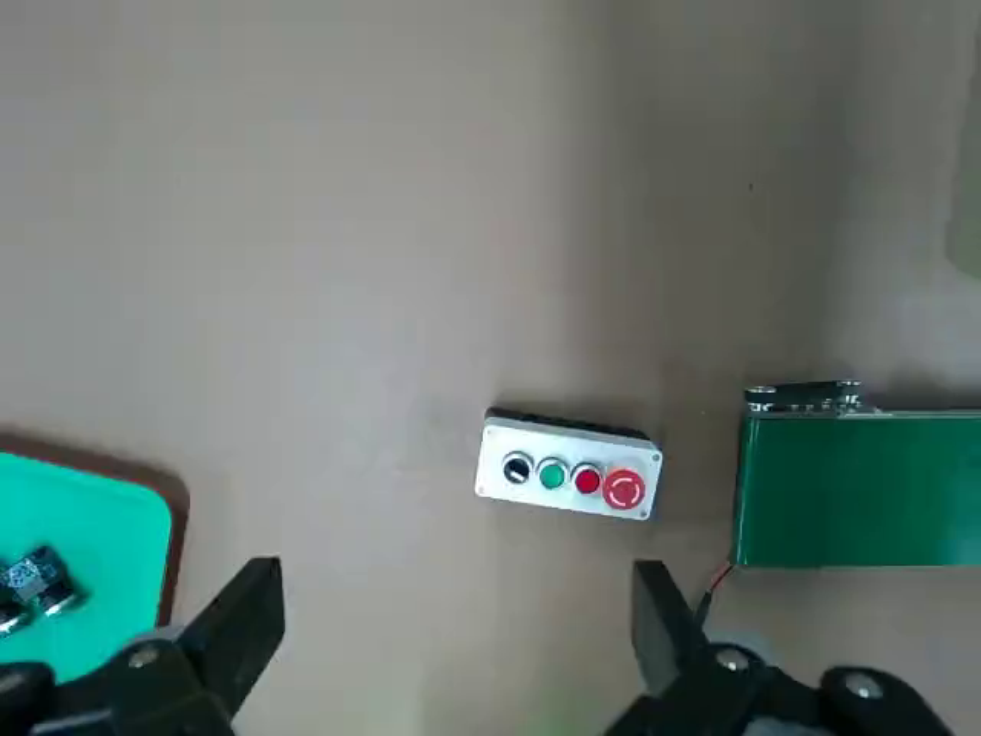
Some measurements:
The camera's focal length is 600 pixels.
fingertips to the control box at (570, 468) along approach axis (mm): 394
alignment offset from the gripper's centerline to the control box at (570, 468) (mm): 74 right and 85 down
